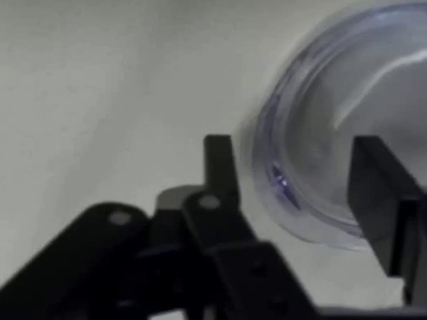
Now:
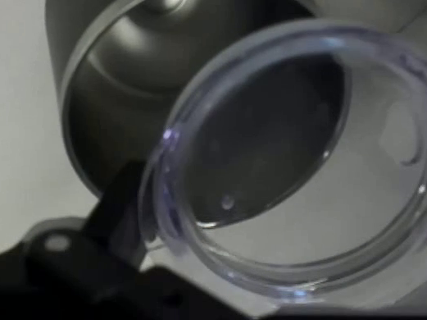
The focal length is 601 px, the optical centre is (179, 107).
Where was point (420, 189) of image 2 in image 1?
moved
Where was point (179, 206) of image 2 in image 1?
moved
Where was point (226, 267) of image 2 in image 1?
moved
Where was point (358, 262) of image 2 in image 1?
moved
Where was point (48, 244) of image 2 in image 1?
on the gripper
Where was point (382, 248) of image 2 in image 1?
moved
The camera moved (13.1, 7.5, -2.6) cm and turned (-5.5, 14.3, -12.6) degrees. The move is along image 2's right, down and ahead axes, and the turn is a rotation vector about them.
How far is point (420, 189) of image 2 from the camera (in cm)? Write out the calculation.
In image 1: it moved, so can't triangulate
Depth ≈ 16.4 cm
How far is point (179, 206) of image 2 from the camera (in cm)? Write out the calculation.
In image 1: it moved, so can't triangulate
Depth ≈ 16.2 cm
